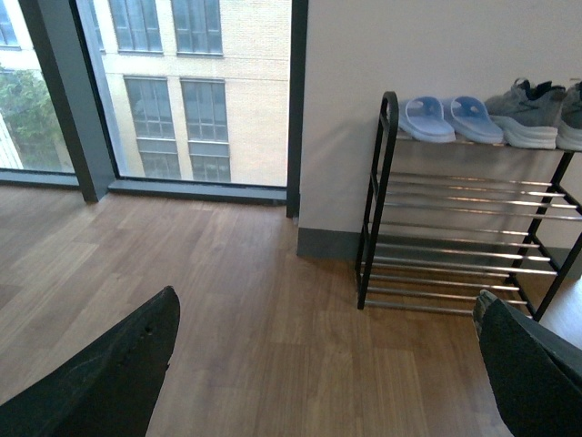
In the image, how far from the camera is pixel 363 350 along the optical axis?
0.882 metres

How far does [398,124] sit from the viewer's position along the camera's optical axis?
786mm

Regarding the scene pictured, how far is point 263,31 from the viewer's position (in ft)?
3.837

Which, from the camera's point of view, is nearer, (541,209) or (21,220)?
(541,209)

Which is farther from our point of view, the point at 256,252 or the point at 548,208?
the point at 256,252

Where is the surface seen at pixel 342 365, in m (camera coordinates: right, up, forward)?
(0.121, -0.334, 0.849)

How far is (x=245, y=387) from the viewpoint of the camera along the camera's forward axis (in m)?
0.803

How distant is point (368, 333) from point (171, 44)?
1.127 m

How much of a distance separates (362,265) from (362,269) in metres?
0.011

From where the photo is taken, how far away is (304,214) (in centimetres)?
110.0

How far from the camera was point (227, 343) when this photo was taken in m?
0.900

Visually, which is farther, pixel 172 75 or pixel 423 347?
pixel 172 75

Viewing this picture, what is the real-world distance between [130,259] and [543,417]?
122.7 centimetres

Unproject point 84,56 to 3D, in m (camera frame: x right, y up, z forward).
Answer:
(-0.735, 0.590, 1.279)

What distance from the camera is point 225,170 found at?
1.474 m

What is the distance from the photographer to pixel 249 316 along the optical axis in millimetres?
976

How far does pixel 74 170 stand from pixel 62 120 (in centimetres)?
19.8

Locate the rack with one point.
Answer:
(455,247)
